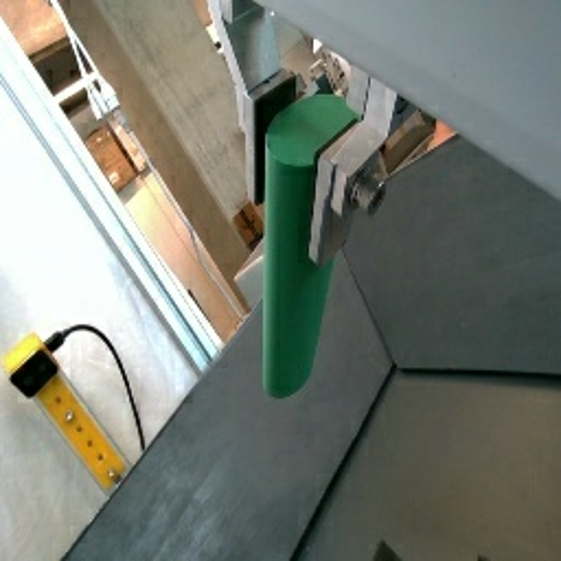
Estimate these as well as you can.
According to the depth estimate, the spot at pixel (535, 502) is 24.9 cm from the camera.
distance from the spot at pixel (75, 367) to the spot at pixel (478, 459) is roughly 52.2 cm
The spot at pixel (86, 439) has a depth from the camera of 45.7 cm.
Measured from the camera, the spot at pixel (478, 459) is 30.0 cm away.
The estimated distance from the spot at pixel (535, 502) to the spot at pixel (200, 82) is 333.7 cm.
